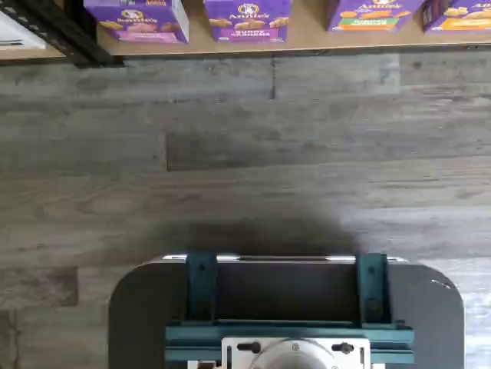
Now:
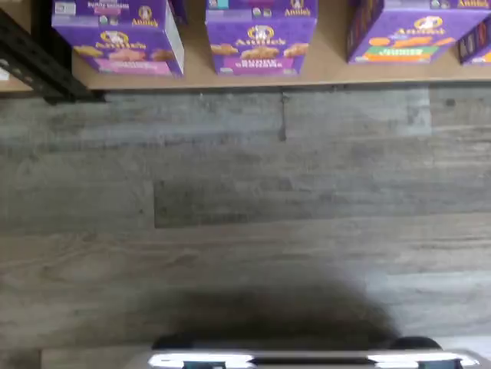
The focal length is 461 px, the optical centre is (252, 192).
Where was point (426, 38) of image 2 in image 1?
[386, 11]
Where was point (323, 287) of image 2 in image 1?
[305, 219]
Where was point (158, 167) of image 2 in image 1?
[169, 121]
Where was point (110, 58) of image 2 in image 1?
[128, 30]
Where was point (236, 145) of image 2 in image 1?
[234, 102]
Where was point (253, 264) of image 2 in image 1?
[248, 201]
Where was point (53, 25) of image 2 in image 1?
[84, 5]
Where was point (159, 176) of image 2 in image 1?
[170, 128]
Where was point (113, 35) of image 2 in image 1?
[131, 12]
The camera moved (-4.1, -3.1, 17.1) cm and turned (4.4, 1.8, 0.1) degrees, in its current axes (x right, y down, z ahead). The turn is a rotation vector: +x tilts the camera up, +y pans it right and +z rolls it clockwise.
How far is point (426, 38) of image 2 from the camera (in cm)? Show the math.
In image 1: (386, 11)
Lens distortion: small
Without the rotation = (386, 11) rotated by (-4.4, -1.8, -0.1) degrees = (367, 52)
Disparity in x = 367 - 426 = -59 px
Pixels from centre = 367 - 252 = 115 px
Depth = (focal length · move right - pixels from centre · move ahead) / disparity = (461 · (-4.1) - 115 · 17.1) / (-59) = (-1890.1 - 1966.5) / (-59) = -3856.6 / (-59) = 65.4 cm
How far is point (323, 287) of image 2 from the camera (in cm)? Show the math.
In image 1: (305, 219)
Lens distortion: small
Without the rotation = (305, 219) rotated by (-4.4, -1.8, -0.1) degrees = (291, 255)
Disparity in x = 291 - 323 = -32 px
Pixels from centre = 291 - 252 = 39 px
Depth = (focal length · move right - pixels from centre · move ahead) / disparity = (461 · (-4.1) - 39 · 17.1) / (-32) = (-1890.1 - 666.9) / (-32) = -2557 / (-32) = 79.9 cm
